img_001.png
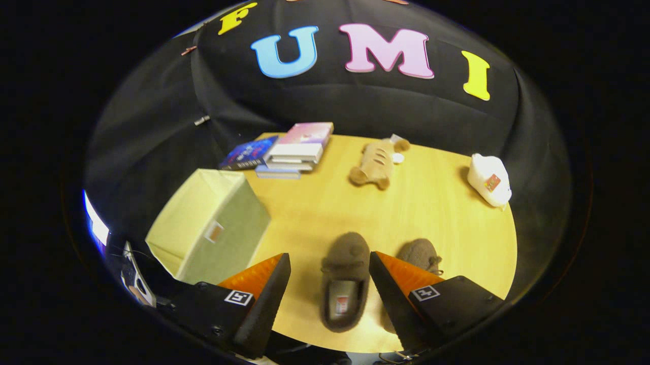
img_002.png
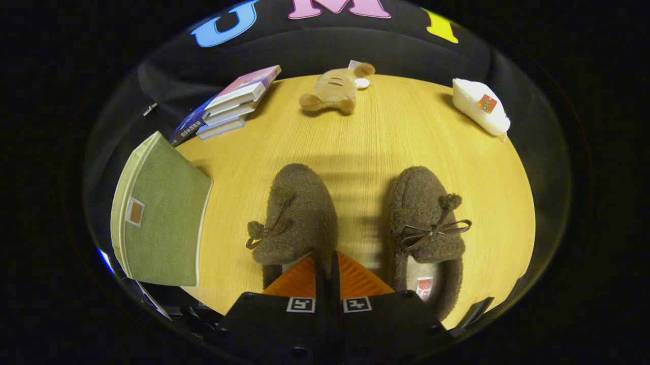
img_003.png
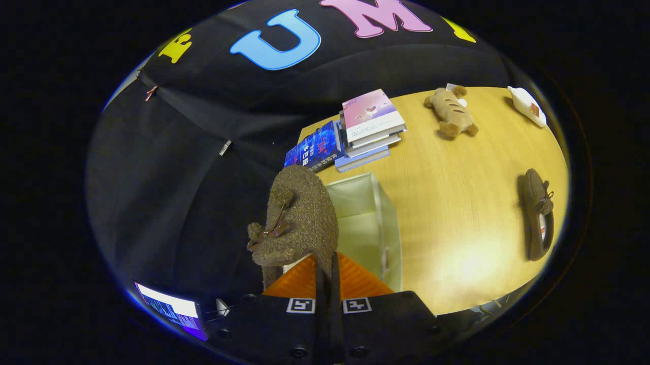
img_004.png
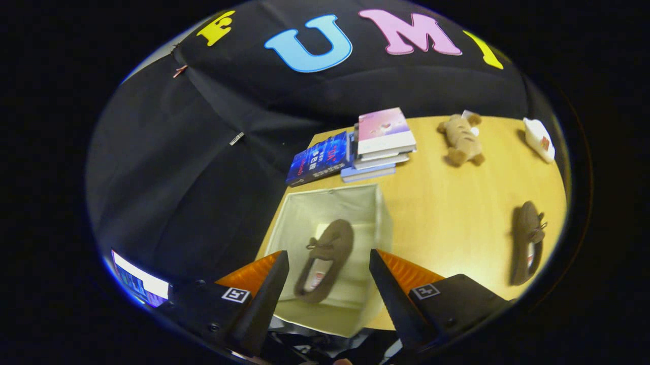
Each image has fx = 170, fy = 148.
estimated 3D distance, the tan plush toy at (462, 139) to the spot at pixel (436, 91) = 0.319 metres
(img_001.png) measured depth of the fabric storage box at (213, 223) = 0.232 metres
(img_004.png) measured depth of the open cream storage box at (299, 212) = 0.367 metres
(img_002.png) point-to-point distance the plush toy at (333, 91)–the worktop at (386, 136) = 0.154 metres
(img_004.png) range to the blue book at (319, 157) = 0.572 metres
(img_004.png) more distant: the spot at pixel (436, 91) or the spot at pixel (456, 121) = the spot at pixel (436, 91)
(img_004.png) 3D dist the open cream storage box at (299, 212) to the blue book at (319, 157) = 0.280 metres
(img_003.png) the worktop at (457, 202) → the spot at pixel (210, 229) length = 0.962 metres
